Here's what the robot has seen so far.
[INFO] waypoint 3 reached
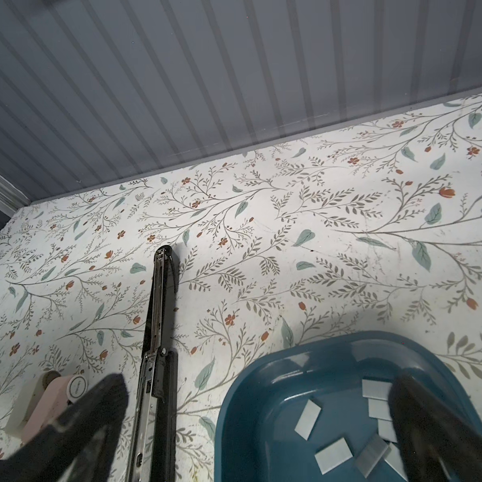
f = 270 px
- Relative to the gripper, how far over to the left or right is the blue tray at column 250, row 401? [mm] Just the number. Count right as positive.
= -5
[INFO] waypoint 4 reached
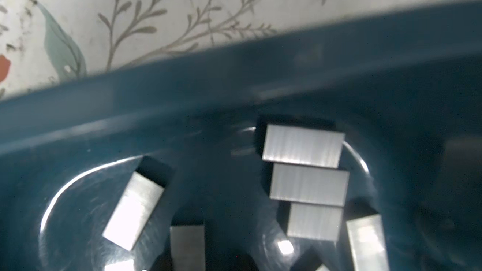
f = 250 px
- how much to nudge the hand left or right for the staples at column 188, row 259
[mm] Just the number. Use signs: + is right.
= -6
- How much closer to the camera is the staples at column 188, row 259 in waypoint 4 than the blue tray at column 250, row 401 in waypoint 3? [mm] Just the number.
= 126
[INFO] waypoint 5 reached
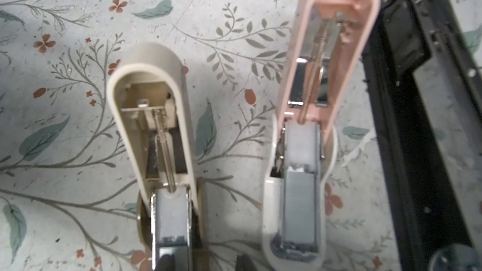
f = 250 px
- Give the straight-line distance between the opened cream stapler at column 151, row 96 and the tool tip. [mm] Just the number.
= 64
